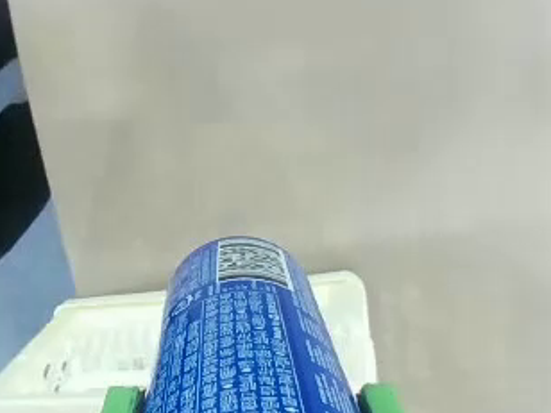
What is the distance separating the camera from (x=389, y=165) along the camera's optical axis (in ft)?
1.510

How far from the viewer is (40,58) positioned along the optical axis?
0.465m

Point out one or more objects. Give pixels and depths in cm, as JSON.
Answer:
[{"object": "can", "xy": [251, 399], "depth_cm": 11.4}, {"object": "basket", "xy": [76, 354], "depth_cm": 42.0}]

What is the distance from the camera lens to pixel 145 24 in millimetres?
451

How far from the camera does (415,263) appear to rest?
0.478 metres

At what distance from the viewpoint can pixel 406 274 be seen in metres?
0.481

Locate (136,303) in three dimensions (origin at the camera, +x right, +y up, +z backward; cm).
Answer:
(-10.8, -7.6, -49.8)

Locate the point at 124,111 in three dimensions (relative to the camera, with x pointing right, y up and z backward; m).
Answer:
(-0.111, 0.071, -0.470)

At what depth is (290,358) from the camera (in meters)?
0.132

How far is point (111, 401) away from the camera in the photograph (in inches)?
5.20

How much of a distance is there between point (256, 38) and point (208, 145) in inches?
3.37

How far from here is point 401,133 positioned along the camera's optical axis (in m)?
0.454

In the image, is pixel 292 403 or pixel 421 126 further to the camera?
pixel 421 126

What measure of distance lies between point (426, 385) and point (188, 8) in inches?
13.51

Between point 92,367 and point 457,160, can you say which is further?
point 457,160

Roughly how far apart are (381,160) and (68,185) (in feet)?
0.785

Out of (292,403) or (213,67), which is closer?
(292,403)

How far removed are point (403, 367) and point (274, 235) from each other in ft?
0.489
